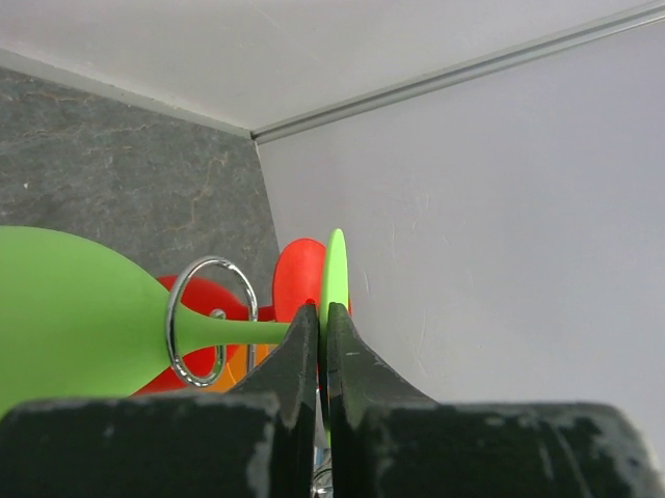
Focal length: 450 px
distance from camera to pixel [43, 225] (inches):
18
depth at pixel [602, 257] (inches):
32
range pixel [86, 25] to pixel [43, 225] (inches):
9
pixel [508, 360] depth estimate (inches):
34
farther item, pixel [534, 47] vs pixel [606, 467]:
pixel [534, 47]
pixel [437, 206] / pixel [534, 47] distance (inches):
13
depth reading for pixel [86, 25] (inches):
19
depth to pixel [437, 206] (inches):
35
